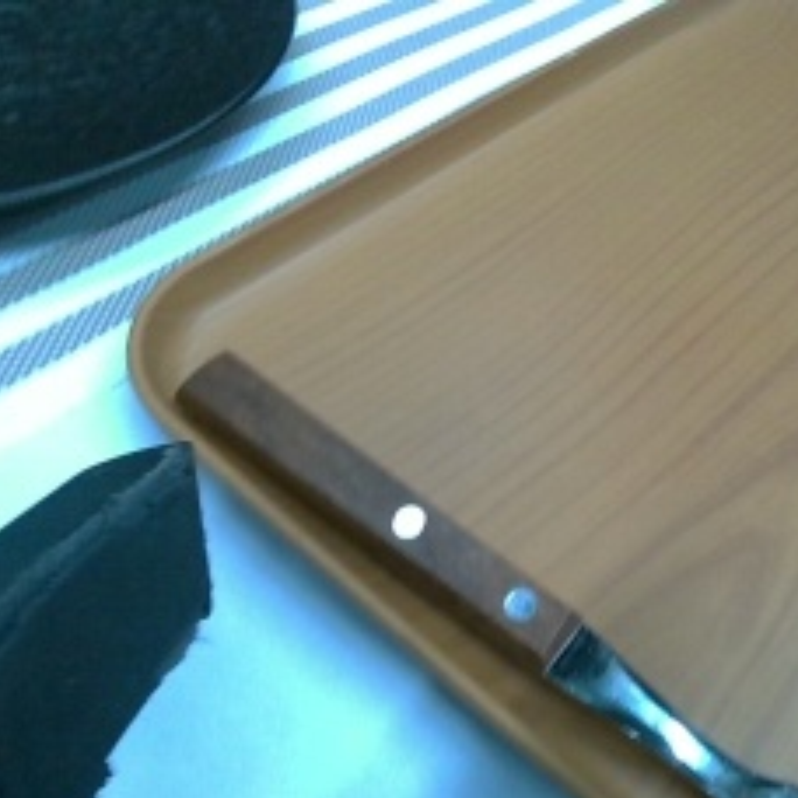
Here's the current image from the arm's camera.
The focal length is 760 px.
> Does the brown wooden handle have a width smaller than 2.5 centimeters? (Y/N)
Y
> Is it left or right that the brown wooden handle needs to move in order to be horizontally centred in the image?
right
